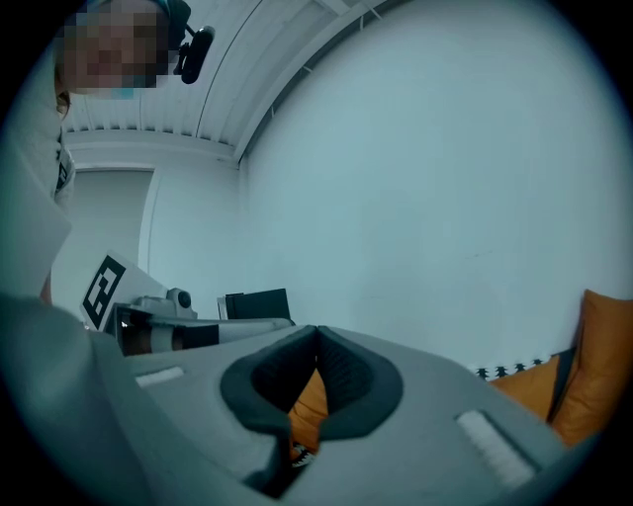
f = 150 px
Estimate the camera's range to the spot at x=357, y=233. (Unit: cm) Approximately 62.6 cm
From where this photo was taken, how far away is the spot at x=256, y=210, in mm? Approximately 1396 mm
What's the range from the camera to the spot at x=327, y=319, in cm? Approximately 74.6 cm
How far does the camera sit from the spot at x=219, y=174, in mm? Approximately 1555 mm
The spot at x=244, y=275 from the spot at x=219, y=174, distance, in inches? Approximately 51.3 in
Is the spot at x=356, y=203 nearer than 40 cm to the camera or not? No
